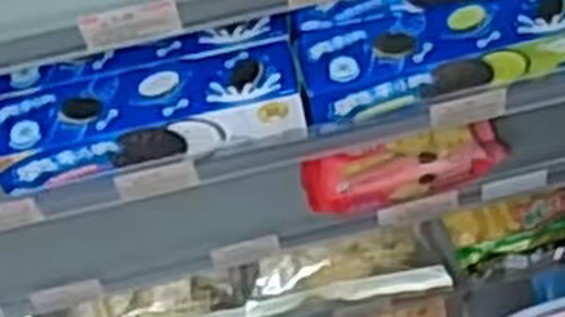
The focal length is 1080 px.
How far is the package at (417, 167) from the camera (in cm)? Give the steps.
Endpoints: (304, 193), (508, 148)
Real size ≈ 17.0 cm
Apparent size = sqrt((508 - 304)^2 + (193 - 148)^2) = 209 px
Depth = focal length * real size / apparent size = 1080 * 17.0 / 209 = 87.8 cm
